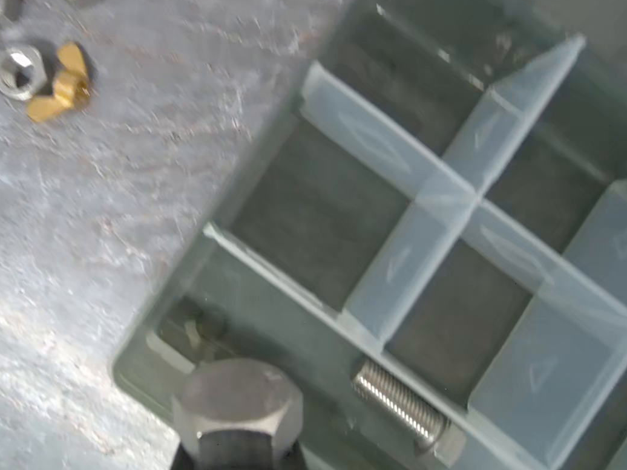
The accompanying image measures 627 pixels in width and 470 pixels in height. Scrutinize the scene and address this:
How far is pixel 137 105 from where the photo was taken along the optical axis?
0.19 meters

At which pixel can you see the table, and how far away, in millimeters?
[49, 372], 183 millimeters

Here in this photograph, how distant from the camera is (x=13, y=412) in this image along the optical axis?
180 mm

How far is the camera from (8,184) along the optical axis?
0.18 metres

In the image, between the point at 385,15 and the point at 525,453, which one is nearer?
the point at 525,453

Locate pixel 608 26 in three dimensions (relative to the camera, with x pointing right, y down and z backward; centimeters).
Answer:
(13.8, -9.5, -23.0)

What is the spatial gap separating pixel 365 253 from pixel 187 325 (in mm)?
92

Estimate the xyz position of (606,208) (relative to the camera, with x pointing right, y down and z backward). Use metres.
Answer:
(0.131, -0.012, -0.223)

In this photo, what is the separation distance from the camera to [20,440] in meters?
0.18

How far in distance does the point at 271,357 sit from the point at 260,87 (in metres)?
0.12

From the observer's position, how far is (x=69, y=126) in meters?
0.18

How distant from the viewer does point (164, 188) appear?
0.19m

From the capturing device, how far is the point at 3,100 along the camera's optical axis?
0.17m

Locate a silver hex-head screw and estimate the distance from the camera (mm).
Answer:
(238, 423), 75 mm

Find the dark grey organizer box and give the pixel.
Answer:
(143, 366)

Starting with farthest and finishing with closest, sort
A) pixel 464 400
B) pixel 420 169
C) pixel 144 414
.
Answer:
pixel 464 400 → pixel 144 414 → pixel 420 169

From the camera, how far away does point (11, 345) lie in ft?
0.59

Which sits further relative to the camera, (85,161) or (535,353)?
(535,353)

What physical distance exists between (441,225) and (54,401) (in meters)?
0.19
